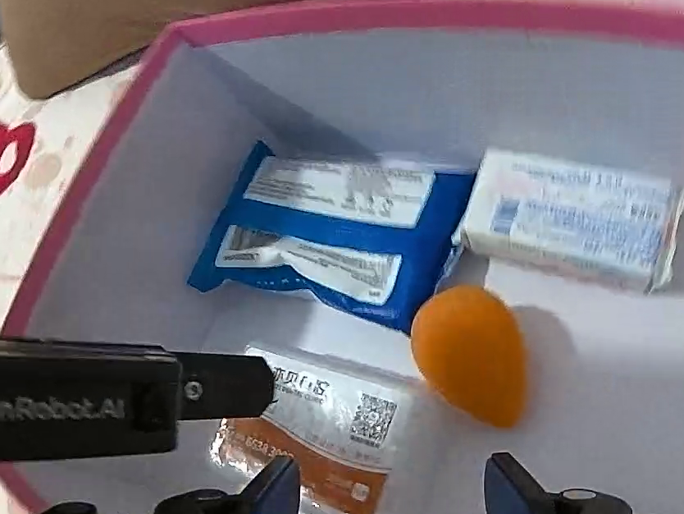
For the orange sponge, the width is 4.0 cm.
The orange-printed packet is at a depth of 22.2 cm.
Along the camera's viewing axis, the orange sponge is 21.4 cm out.
